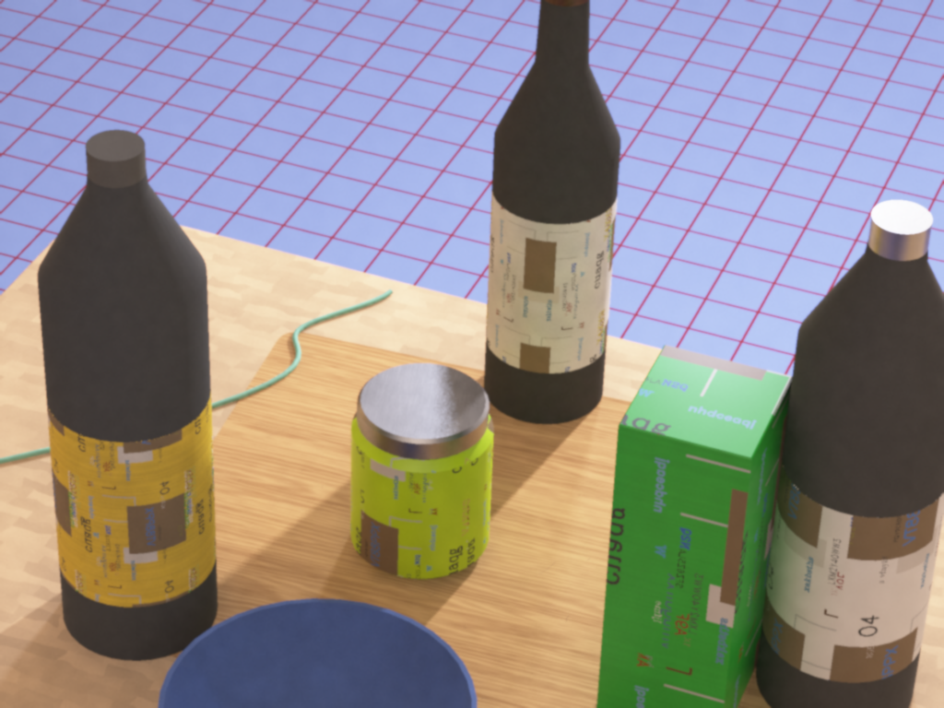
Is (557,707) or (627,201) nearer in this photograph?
(557,707)

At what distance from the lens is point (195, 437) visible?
148.2 centimetres

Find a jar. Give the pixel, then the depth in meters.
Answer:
(421,471), 1.557 meters

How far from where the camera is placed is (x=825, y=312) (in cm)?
139.8

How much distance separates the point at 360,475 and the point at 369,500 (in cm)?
1.5

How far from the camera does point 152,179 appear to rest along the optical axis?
3.167 m

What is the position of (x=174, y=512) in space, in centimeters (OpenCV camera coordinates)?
(-16.0, 8.5, 149.6)

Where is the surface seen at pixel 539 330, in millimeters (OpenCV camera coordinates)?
(41, -14, 1691)

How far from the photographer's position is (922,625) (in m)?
1.500

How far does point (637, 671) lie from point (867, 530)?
15.5 centimetres

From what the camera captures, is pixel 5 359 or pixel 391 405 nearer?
pixel 391 405

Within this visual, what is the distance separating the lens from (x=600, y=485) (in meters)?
1.686

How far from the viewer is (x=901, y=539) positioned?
56.59 inches

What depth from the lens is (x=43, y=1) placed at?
137.42 inches

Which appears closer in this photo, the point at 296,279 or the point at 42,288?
the point at 42,288

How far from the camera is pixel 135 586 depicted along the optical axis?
59.69 inches

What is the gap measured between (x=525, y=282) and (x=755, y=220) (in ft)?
4.900

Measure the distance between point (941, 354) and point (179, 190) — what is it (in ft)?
6.114
